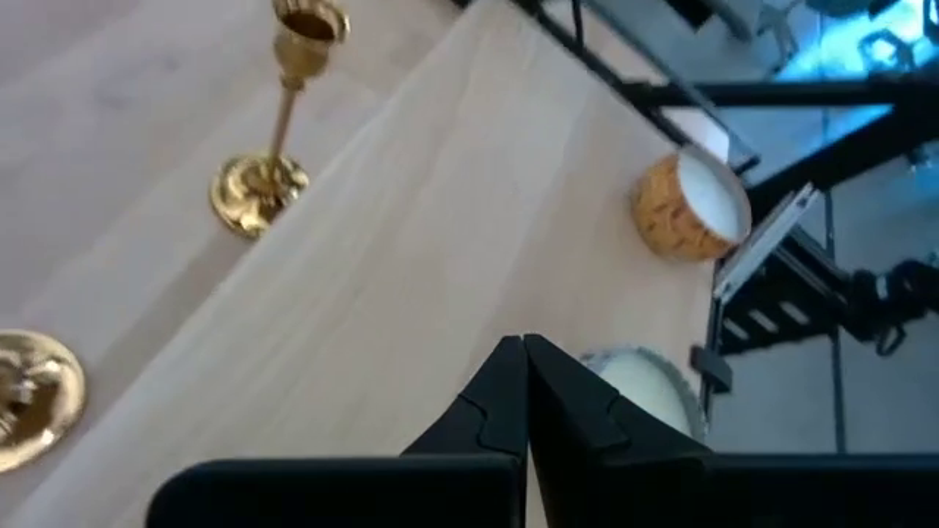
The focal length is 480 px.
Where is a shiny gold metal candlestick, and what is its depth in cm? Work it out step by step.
Position in the image: (40, 368)
Endpoints: (43, 335), (43, 452)
Size in the image = 452 − 335 = 117 px
Physical size ≈ 5.8 cm
Distance from the camera = focal length × physical size ÷ size in the image = 480 × 5.8 ÷ 117 = 23.8 cm
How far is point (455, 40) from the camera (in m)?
0.253
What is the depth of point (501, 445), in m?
0.060
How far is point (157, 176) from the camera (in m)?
0.297
